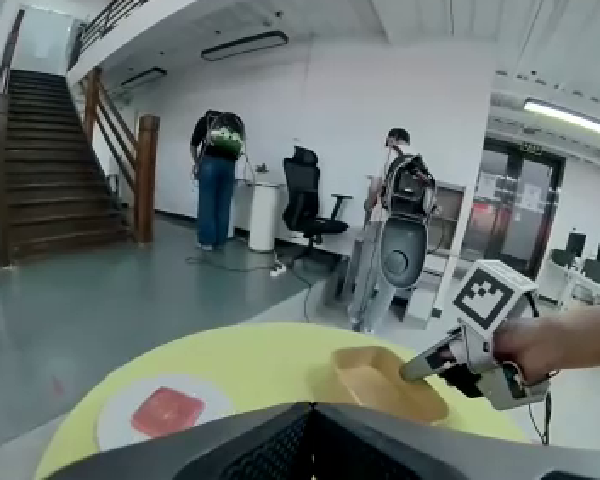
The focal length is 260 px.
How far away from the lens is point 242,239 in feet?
10.775

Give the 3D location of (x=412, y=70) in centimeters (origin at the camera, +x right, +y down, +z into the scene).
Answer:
(111.6, -178.0, 231.8)

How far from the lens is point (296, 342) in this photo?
0.442 meters

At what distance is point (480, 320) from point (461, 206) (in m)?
2.341

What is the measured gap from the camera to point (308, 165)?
2.704 meters

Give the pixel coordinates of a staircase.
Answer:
(50, 174)

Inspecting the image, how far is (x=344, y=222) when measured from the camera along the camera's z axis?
2590 millimetres

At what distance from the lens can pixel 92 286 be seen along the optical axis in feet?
4.642

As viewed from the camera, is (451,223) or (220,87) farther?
(220,87)

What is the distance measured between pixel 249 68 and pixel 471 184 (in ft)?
10.231

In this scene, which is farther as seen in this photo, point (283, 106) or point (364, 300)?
point (283, 106)

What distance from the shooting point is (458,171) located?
7.357ft

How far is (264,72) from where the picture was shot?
3.125 metres

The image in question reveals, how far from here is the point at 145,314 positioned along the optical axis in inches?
48.60

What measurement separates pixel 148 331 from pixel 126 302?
37.5 centimetres

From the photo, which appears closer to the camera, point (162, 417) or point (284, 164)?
point (162, 417)

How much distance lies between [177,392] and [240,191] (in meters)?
3.248

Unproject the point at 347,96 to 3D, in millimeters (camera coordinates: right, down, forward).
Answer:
(500, -1589, 2657)
